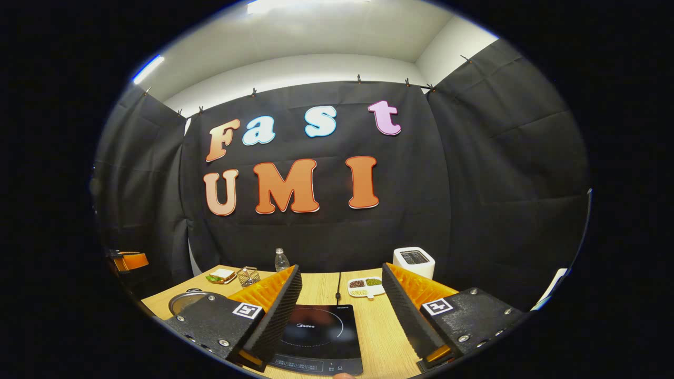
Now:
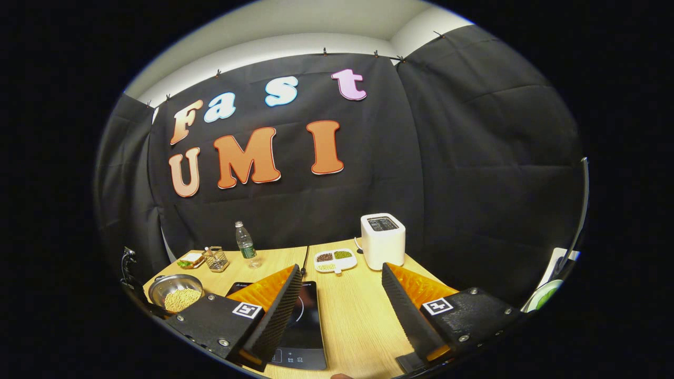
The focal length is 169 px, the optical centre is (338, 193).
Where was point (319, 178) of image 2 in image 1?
[355, 211]
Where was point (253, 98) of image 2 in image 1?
[293, 126]
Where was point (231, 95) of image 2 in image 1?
[270, 119]
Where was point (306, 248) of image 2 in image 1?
[339, 274]
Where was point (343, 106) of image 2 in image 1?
[380, 141]
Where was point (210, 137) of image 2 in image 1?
[250, 161]
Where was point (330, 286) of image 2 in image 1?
[363, 308]
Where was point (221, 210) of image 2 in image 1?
[256, 232]
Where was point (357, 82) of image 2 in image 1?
[392, 115]
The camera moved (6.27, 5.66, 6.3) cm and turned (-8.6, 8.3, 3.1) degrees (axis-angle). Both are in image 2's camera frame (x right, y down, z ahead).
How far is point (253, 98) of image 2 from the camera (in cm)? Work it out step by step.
In image 1: (293, 126)
Lens distortion: too large to triangulate
Depth: about 74.3 cm
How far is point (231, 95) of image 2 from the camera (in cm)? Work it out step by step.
In image 1: (270, 119)
Lens distortion: too large to triangulate
Depth: about 70.4 cm
